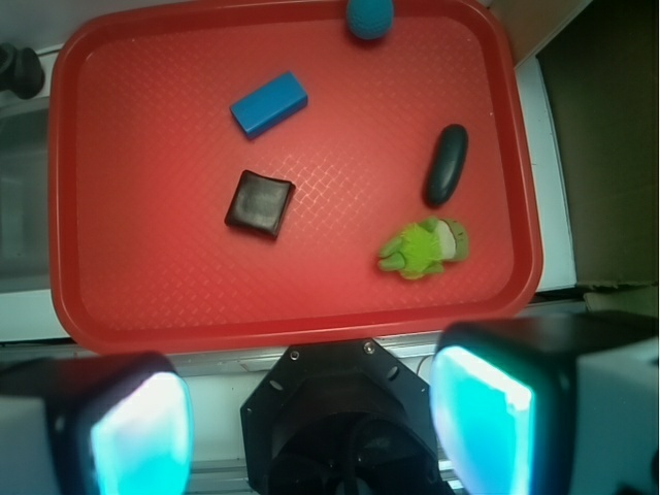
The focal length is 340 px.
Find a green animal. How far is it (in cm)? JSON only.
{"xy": [424, 249], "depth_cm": 25.8}
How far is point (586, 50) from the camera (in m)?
0.252
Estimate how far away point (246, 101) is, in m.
0.281
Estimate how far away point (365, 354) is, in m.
0.265
